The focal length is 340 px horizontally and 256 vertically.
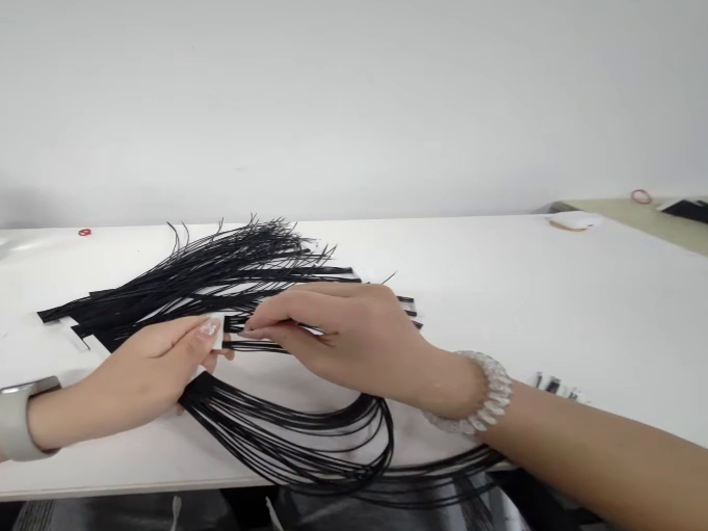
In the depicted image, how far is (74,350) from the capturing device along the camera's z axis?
0.674ft

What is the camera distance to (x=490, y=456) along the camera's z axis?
237 mm

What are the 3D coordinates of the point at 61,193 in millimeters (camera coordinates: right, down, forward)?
(-1015, -370, 989)

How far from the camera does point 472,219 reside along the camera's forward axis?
596 millimetres

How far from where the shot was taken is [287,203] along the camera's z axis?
54.87 inches

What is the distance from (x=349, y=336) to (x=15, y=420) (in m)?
0.180

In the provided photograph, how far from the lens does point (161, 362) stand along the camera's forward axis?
6.26 inches

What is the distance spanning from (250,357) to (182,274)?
0.136 m

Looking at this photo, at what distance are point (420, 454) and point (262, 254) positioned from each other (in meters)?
0.273

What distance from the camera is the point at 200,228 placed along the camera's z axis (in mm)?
452

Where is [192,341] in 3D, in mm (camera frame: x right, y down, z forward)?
(-92, 60, 183)

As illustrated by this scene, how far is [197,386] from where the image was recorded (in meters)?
0.183

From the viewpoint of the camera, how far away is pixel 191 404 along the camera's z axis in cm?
17.7

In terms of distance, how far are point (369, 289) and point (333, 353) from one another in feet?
0.162

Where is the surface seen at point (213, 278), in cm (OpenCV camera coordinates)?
(-13.5, 1.6, 32.4)

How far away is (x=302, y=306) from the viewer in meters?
0.174
